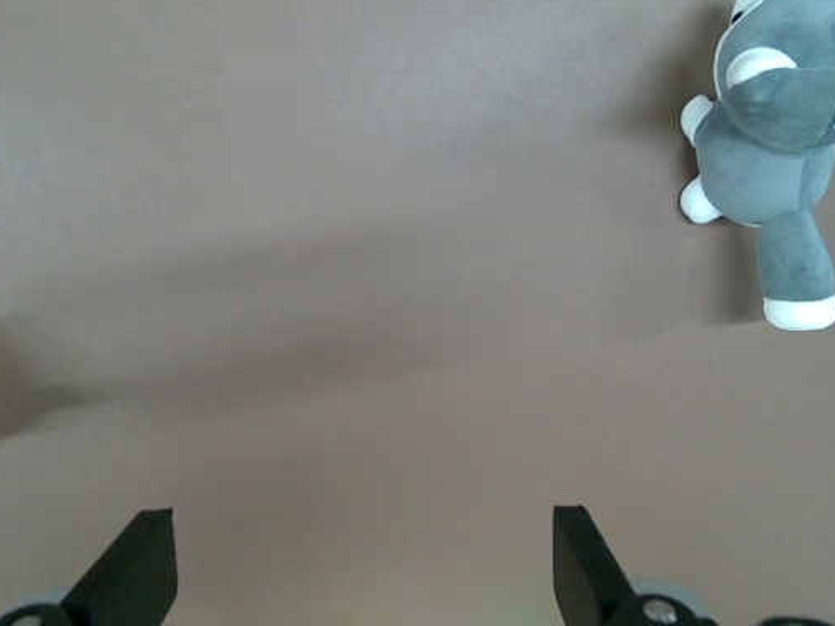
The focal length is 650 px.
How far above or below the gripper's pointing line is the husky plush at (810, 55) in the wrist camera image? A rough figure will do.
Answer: Looks like 18 centimetres up.
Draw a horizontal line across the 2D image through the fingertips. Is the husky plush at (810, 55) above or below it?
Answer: The husky plush at (810, 55) appears above the fingertips in the 2D image.
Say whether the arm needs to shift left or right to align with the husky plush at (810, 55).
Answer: I'm going with right.
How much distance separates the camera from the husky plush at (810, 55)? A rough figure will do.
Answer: Somewhere near 41 centimetres.
